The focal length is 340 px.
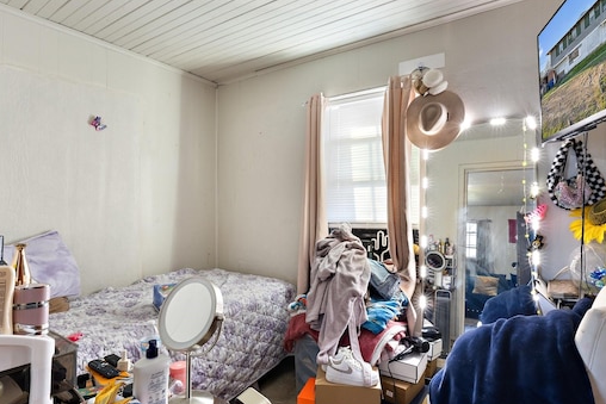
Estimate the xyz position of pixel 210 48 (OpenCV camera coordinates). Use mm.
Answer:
(-777, -1299, 2976)

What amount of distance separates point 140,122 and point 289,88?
1360 millimetres

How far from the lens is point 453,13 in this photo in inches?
93.1

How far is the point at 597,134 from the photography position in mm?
1770

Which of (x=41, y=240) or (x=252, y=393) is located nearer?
(x=252, y=393)

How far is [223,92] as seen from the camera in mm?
3720

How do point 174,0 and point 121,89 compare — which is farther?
point 121,89

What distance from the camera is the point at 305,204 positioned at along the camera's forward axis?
9.52ft

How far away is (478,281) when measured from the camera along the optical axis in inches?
85.8

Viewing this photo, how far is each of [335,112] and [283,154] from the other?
24.7 inches

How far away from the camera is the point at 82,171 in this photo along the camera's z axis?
2739 millimetres

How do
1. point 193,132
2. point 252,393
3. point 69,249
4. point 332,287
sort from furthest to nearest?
point 193,132 → point 69,249 → point 332,287 → point 252,393

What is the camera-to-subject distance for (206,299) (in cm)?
102

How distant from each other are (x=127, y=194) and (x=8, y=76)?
1.09m

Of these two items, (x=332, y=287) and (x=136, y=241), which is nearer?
(x=332, y=287)

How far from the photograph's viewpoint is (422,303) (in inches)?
94.6

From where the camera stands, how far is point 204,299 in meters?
1.03

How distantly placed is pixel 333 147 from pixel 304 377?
1.84m

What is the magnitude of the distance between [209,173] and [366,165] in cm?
173

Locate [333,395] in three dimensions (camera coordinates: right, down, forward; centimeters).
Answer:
(16, 101, 174)

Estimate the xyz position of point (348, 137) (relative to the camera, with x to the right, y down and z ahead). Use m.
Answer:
(0.40, -0.55, 2.94)

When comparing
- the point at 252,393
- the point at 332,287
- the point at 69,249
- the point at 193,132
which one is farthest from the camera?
the point at 193,132

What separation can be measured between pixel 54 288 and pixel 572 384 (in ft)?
9.08
